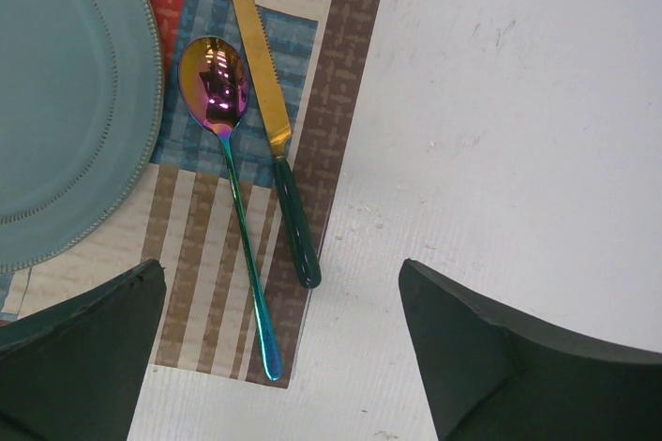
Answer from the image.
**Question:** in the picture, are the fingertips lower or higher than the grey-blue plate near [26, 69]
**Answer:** Lower

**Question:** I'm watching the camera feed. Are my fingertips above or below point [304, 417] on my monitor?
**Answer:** Above

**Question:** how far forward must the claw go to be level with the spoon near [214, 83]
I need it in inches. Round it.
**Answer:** About 5 inches

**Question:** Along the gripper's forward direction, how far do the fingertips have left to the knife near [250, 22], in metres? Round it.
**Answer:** About 0.17 metres

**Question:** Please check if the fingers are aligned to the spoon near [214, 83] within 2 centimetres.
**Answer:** No

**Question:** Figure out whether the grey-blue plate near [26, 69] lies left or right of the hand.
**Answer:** Left

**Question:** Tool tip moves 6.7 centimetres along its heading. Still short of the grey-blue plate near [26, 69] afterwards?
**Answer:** Yes

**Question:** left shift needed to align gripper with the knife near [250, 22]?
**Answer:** Yes

